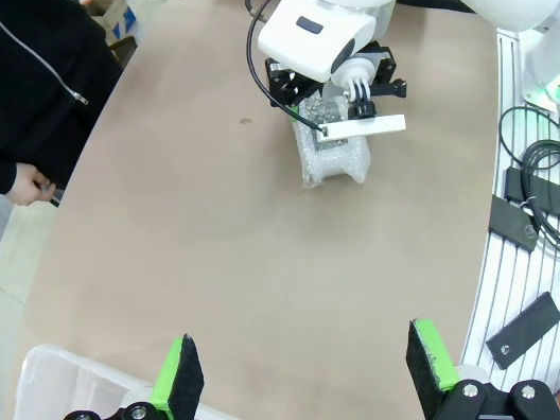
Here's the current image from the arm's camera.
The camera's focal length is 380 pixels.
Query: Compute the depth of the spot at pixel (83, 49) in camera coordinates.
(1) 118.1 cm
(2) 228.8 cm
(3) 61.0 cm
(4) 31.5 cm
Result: 3
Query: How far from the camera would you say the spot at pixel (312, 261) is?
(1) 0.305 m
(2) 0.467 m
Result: 2
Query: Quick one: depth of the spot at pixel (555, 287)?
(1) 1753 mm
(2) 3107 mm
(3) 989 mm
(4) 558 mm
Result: 4
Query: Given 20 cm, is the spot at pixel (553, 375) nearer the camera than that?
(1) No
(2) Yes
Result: 1
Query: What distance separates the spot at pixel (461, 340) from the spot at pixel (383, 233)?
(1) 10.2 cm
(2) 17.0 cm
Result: 2
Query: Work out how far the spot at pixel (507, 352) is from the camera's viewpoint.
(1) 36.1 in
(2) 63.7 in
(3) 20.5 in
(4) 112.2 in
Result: 3
